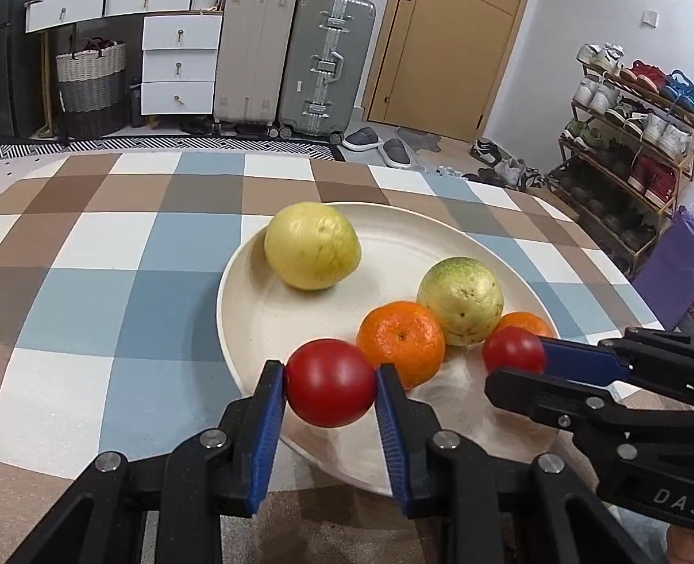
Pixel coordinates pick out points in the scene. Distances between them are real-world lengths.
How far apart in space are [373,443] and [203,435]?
3.45 inches

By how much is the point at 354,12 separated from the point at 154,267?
1.503 m

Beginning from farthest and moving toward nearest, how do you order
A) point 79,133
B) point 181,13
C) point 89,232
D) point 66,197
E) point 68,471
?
point 79,133 → point 181,13 → point 66,197 → point 89,232 → point 68,471

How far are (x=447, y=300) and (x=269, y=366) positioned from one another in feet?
0.320

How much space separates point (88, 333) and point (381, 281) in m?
0.176

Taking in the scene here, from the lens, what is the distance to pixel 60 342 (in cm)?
13.7

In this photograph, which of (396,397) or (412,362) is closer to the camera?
(396,397)

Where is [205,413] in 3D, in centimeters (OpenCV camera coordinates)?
(-6.2, 5.8, 13.9)

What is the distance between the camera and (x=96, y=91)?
109.5 centimetres

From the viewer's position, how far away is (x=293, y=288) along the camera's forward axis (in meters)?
0.202

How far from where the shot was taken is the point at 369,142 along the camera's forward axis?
1.605 meters

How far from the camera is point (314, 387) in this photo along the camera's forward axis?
0.352 ft

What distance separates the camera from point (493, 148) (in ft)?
6.570

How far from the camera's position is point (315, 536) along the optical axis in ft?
0.365

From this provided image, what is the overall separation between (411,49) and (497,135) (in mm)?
853

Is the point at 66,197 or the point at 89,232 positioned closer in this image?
the point at 89,232

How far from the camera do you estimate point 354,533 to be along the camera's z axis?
115 millimetres

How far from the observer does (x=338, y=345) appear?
4.63 inches

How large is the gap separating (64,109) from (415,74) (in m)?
1.980

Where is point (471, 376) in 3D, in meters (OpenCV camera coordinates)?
(0.071, 0.053, 0.185)

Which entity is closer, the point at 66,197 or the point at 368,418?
the point at 368,418

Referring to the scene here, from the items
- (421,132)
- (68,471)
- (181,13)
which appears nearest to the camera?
(68,471)

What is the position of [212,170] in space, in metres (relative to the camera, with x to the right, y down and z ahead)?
(-0.122, -0.103, 0.296)
